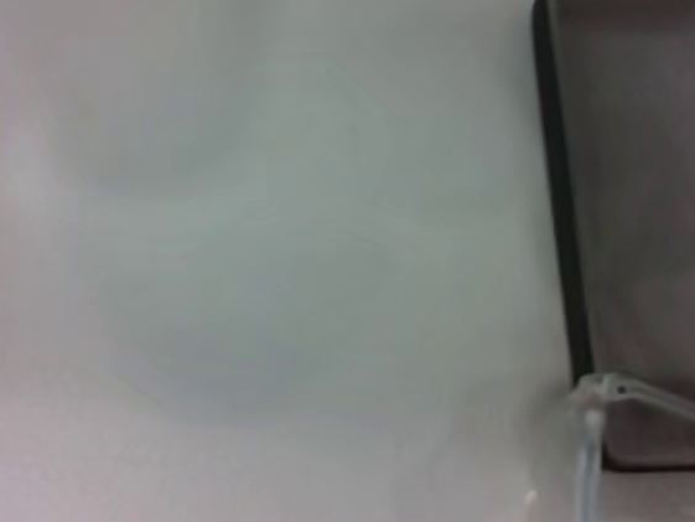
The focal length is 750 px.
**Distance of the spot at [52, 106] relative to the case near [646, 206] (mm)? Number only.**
208

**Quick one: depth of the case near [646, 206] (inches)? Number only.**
10

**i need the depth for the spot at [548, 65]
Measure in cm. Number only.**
28

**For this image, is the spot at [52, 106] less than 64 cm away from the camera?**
Yes

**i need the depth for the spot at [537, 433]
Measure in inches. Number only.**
10

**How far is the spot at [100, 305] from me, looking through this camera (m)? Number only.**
0.24

